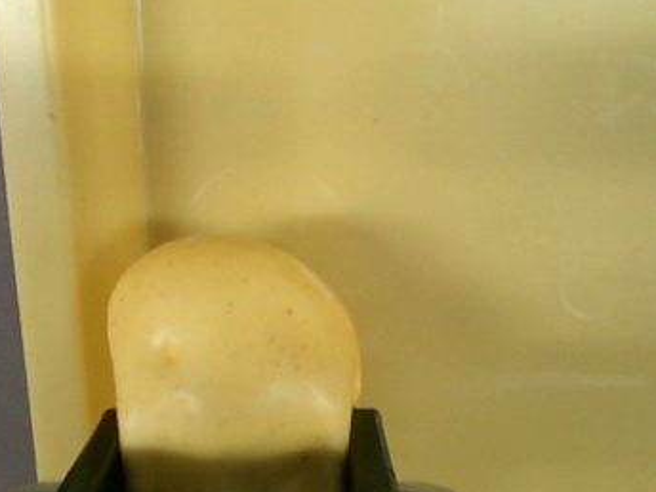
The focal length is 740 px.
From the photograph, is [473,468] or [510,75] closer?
[510,75]

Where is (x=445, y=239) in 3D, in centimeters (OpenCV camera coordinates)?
(3.0, -0.2, 19.3)

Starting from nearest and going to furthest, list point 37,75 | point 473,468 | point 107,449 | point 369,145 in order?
point 107,449, point 37,75, point 369,145, point 473,468

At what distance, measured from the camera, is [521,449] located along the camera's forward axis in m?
0.21

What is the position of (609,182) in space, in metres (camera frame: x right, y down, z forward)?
(0.070, -0.016, 0.188)

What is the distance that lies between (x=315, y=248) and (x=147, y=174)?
49mm

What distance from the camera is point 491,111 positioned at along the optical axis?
183mm

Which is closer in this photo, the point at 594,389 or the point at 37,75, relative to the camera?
the point at 37,75

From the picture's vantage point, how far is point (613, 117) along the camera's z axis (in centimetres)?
18.4

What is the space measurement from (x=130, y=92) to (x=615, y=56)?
12.1cm

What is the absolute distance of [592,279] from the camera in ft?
0.64

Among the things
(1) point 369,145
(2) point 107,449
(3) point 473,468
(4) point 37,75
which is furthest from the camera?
(3) point 473,468

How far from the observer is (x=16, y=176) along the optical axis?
17.3 cm

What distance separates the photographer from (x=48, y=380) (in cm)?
18.8

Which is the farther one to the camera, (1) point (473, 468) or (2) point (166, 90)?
(1) point (473, 468)

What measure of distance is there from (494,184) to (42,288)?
0.382 feet

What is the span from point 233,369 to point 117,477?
0.098 feet

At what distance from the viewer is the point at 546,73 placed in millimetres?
181

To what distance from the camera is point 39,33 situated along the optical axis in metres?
0.17

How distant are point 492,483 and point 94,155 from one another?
140 mm

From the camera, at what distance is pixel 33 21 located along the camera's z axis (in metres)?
0.16

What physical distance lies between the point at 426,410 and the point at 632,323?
2.32 inches

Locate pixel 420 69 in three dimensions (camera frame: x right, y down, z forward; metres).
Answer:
(0.023, -0.043, 0.181)
